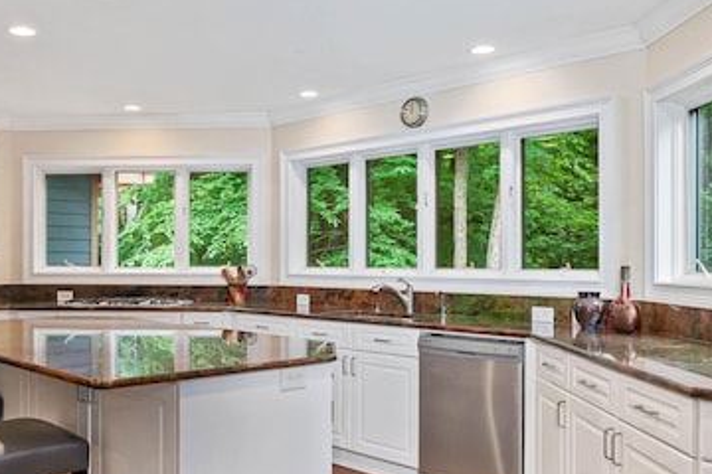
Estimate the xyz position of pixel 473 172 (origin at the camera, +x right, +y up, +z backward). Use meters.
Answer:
(0.72, 0.39, -4.89)

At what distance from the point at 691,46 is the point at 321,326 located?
238cm

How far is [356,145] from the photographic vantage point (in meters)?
5.28

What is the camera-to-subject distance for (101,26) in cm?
366

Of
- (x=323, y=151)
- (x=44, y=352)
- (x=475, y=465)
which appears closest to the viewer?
(x=44, y=352)

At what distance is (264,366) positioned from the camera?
2325 millimetres

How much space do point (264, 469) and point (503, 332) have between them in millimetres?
1639

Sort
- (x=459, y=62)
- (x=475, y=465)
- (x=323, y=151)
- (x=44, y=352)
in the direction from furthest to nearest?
(x=323, y=151) > (x=459, y=62) > (x=475, y=465) > (x=44, y=352)

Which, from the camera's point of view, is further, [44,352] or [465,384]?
[465,384]

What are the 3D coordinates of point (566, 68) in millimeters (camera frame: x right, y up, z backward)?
(1095, 887, -4250)

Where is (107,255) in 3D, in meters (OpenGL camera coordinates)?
(-1.99, -0.15, -5.87)

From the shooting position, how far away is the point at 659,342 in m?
3.29

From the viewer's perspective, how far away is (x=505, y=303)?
14.7 ft

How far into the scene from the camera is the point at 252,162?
5851 millimetres

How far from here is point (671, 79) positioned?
364cm

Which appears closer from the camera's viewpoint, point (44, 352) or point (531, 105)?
point (44, 352)

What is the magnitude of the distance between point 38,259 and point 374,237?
265 cm

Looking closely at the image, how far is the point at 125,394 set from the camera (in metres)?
2.38

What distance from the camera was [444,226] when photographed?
500cm

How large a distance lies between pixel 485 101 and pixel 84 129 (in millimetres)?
3097

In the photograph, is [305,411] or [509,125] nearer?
[305,411]

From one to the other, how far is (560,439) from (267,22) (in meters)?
2.34

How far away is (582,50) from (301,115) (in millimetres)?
2138
